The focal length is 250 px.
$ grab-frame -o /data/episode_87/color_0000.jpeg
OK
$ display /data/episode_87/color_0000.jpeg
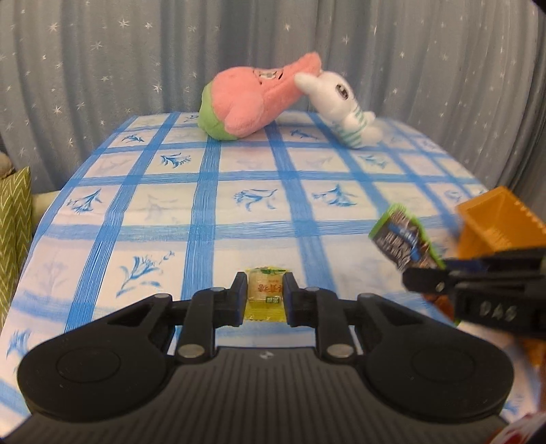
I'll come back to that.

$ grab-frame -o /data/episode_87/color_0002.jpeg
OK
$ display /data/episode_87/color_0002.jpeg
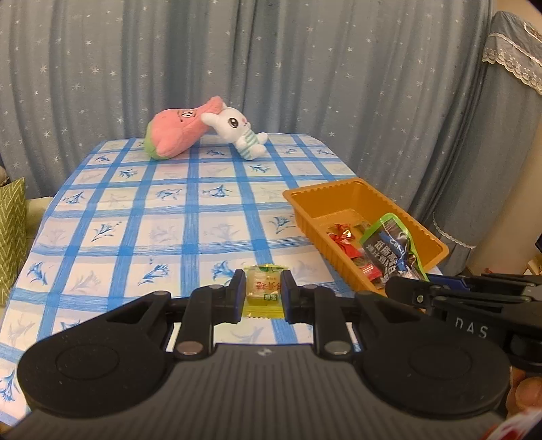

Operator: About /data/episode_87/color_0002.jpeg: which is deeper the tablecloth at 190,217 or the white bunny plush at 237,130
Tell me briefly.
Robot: The white bunny plush is more distant.
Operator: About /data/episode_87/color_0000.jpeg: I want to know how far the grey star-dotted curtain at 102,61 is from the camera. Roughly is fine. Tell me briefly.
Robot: The grey star-dotted curtain at 102,61 sits about 489 mm away.
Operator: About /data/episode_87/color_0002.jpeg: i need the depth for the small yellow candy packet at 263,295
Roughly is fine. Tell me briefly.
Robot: Estimated at 131 mm.
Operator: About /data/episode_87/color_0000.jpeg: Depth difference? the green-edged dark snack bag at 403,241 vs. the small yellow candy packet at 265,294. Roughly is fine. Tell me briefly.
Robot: The gap is 48 mm.
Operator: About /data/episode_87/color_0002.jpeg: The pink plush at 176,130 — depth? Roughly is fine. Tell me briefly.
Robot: Depth: 603 mm.
